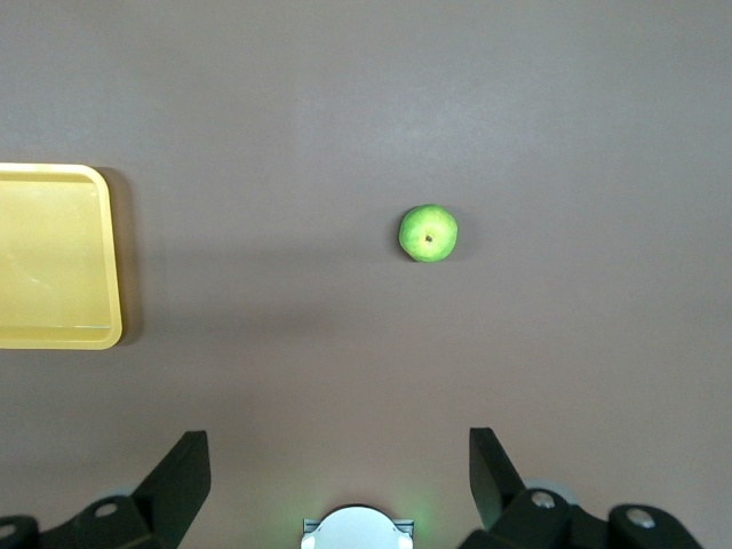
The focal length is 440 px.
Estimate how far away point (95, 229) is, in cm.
63.2
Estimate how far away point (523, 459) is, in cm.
72.6
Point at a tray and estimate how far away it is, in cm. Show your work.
Position in the image: (60, 294)
Edges: (61, 165), (61, 348)
Size in pixels = 348 − 165 = 183 px
Physical size ≈ 26.2 cm
Distance from the camera = focal length × physical size ÷ size in pixels = 440 × 26.2 ÷ 183 = 63.0 cm
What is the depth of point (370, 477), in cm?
73.0
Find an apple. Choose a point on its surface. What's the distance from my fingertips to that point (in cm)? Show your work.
Where the fingertips would meet: pixel (339, 437), depth ≈ 16.4 cm
Apple: pixel (428, 231), depth ≈ 57.8 cm
Forward = object depth − fingertip depth = 57.8 − 16.4 = 41.4 cm
Right of the fingertips ≈ 8.9 cm
Down from the fingertips ≈ -11.8 cm
Distance = √(forward² + right² + down²) = √(41.4² + 8.9² + (-11.8)²) = 44.0 cm
